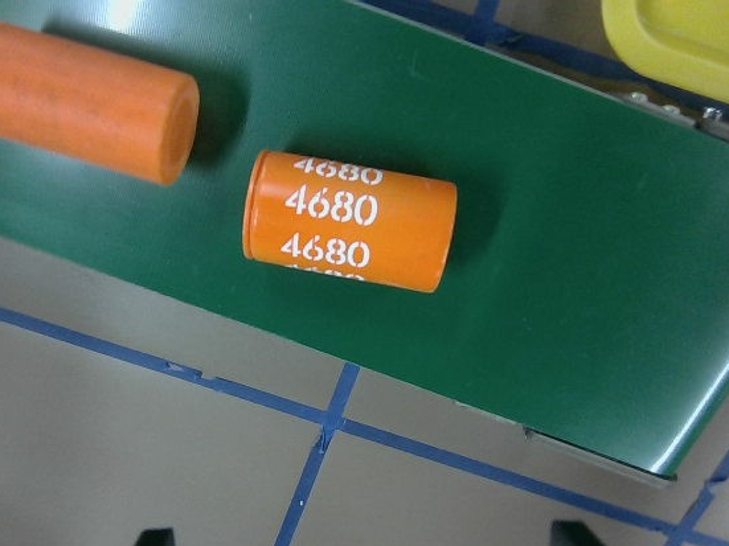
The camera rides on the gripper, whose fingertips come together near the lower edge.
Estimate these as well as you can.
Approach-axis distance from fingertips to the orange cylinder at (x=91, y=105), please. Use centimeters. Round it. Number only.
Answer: 10
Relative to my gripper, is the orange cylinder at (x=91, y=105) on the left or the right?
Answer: left
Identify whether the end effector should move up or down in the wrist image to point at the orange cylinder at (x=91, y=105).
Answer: up
